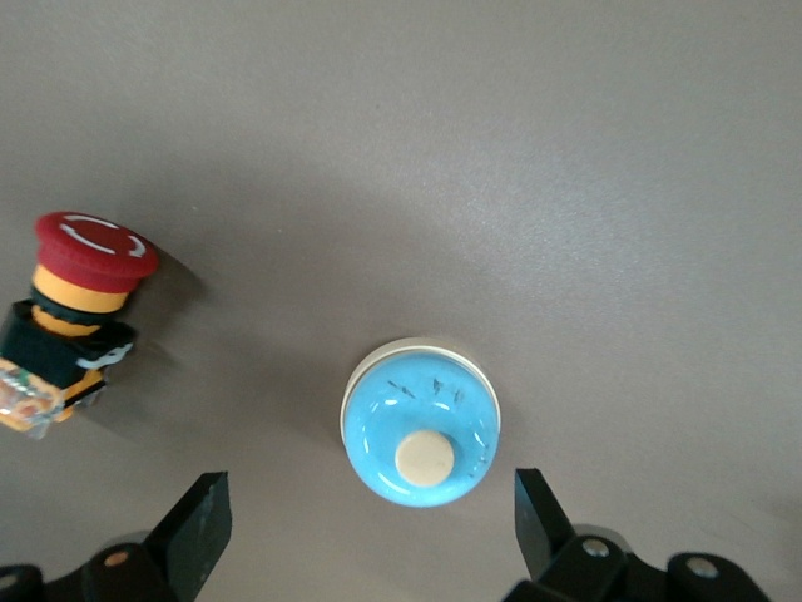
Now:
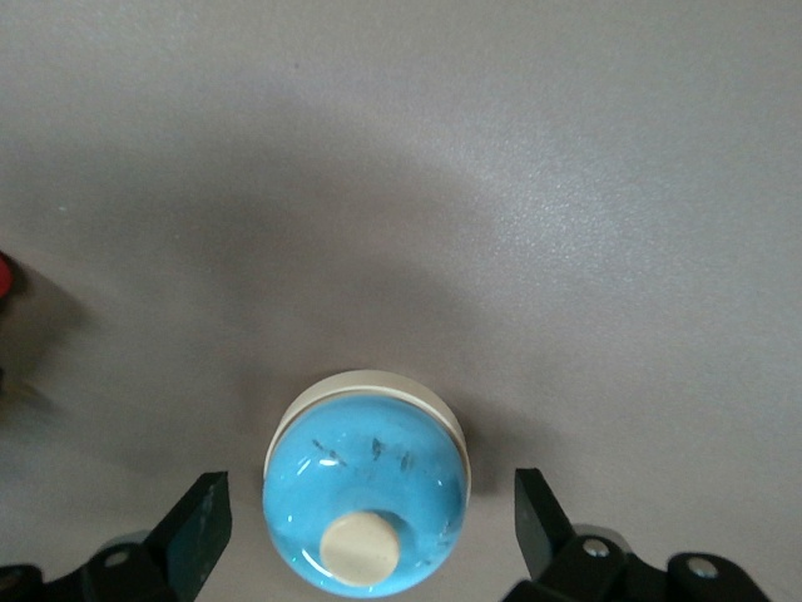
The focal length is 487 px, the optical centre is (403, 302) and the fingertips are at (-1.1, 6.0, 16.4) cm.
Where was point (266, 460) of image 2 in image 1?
[342, 405]
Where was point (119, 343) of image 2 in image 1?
[229, 312]
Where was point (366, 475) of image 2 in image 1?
[429, 404]
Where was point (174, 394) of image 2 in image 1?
[269, 354]
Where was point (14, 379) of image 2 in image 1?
[145, 339]
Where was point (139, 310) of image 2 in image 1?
[246, 287]
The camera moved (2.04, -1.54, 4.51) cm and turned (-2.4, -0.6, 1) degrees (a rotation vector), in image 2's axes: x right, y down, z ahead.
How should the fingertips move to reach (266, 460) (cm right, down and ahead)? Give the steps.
Match in image 1: (342, 405)
Lens distortion: small
Corrected for the turn = (342, 405) rotated by (2.4, 0.6, -1) degrees = (349, 385)
Disparity in x = 349 - 266 = 83 px
Pixels from centre = 349 - 403 = -54 px
Depth = (focal length × move right - pixels from centre × move ahead) / disparity = (487 × 2.04 - (-54) × 4.51) / 83 = (993.48 - (-243.54)) / 83 = 1237.02 / 83 = 14.9 cm
Right of the camera = (x - centre x) × depth / focal length = (266 - 403) × 14.9 / 487 = -4.2 cm
Down from the camera = (y - centre y) × depth / focal length = (460 - 302) × 14.9 / 487 = 4.8 cm
From the fingertips = (right, down, depth) - fingertips = (-4.2, 4.8, 14.9) - (-1.1, 6.0, 16.4) = (-3.1, -1.2, -1.5) cm
Would the fingertips close on that exact spot? maybe
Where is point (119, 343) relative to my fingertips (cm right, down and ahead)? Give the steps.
Match in image 1: (229, 312)
Lens distortion: small
Corrected for the turn = (229, 312) rotated by (2.4, 0.6, -1) degrees = (235, 295)
Disparity in x = 235 - 119 = 116 px
Pixels from centre = 235 - 403 = -168 px
Depth = (focal length × move right - pixels from centre × move ahead) / disparity = (487 × 2.04 - (-168) × 4.51) / 116 = (993.48 - (-757.68)) / 116 = 1751.16 / 116 = 15.1 cm
Right of the camera = (x - centre x) × depth / focal length = (119 - 403) × 15.1 / 487 = -8.8 cm
Down from the camera = (y - centre y) × depth / focal length = (343 - 302) × 15.1 / 487 = 1.3 cm
From the fingertips = (right, down, depth) - fingertips = (-8.8, 1.3, 15.1) - (-1.1, 6.0, 16.4) = (-7.7, -4.7, -1.3) cm
Would the fingertips close on that exact spot? no
